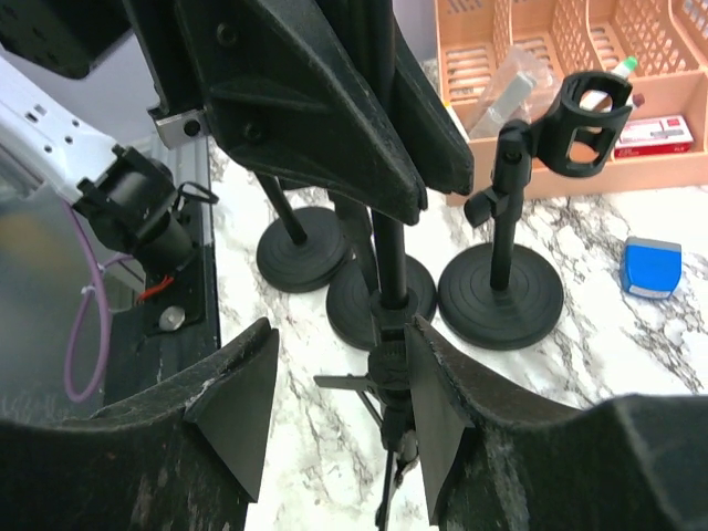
- Which is farther from the spot the photo was taken from, point (x=374, y=154) or point (x=585, y=345)?
- Point (x=585, y=345) lies farther out.
- What is the distance between point (x=34, y=340) and point (x=374, y=154), measured point to point?
- Best guess: 55.7 centimeters.
- Point (x=308, y=54) further away than point (x=34, y=340)? Return a boolean.
- false
- Is it the case that point (x=427, y=165) is closer to the camera than point (x=83, y=164)? Return a boolean.
- true
- Give me the depth of point (x=90, y=194).
- 38.2 centimeters.
- how far is it point (x=308, y=54) to point (x=90, y=194)
- That's roughly 35.8 centimeters.
